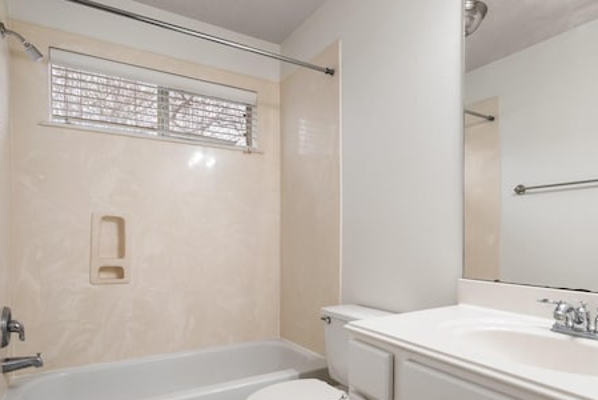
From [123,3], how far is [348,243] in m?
1.92

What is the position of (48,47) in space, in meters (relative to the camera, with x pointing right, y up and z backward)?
(-1.29, 0.78, -2.23)

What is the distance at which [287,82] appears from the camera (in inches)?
108

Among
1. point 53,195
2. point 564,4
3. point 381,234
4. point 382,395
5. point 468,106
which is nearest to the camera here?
point 382,395

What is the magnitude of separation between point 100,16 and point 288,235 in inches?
65.0

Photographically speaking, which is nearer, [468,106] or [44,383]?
[468,106]

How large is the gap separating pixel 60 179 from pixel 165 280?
770 millimetres

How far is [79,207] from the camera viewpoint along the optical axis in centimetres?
221

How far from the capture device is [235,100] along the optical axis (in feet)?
8.82

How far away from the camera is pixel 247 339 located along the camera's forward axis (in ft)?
8.41

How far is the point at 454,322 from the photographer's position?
107 centimetres

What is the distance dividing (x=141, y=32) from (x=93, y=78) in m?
0.40

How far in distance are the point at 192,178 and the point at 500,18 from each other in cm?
188

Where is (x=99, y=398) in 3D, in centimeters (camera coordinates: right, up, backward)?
(-106, -107, -209)

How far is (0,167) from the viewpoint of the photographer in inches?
72.2

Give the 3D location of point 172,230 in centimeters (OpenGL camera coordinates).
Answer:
(-76, -19, -241)

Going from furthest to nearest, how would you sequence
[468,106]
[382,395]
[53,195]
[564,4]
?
[53,195], [468,106], [564,4], [382,395]

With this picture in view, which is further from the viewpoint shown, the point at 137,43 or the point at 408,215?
the point at 137,43

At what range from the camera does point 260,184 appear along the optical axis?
2.71 m

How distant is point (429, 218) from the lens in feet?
4.95

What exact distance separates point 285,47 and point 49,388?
2.48m

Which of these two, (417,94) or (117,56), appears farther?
(117,56)

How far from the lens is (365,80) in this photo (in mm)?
1934
